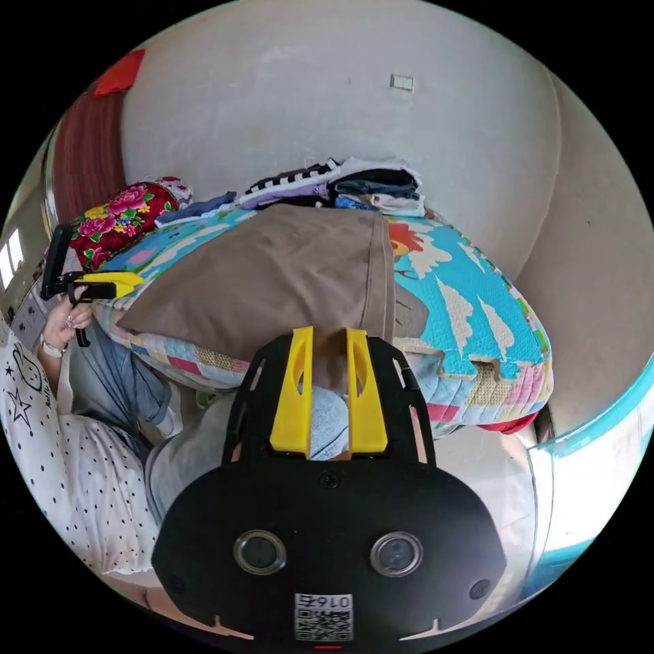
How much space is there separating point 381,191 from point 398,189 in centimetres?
8.7

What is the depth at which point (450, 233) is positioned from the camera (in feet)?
2.191

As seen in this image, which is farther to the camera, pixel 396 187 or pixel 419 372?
pixel 396 187

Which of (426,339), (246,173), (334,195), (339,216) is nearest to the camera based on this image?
(426,339)

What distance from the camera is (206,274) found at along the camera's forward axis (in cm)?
38.6

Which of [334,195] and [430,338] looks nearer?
[430,338]

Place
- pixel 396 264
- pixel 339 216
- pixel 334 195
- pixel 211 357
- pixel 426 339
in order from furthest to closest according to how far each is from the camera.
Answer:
pixel 334 195 → pixel 339 216 → pixel 396 264 → pixel 211 357 → pixel 426 339

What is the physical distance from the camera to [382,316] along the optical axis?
30.4 cm

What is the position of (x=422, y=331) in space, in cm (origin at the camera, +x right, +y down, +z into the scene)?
(15.8, 0.0, 29.0)

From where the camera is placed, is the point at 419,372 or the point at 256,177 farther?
the point at 256,177

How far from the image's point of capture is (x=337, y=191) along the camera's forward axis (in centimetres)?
84.1

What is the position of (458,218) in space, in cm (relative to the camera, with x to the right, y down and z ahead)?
(105.3, -89.7, 115.5)

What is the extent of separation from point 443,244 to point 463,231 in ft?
3.597

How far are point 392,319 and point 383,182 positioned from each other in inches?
34.38

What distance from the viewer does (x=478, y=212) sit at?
1.070 metres

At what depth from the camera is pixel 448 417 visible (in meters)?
0.313

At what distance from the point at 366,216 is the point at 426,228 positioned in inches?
10.30

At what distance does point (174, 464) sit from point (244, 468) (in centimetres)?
47.0

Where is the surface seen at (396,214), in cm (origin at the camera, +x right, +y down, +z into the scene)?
(36.8, -60.1, 84.9)

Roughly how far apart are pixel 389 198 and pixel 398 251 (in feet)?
1.828

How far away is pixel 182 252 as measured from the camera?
1.864ft

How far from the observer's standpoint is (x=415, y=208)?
32.28 inches

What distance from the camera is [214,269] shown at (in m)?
0.396
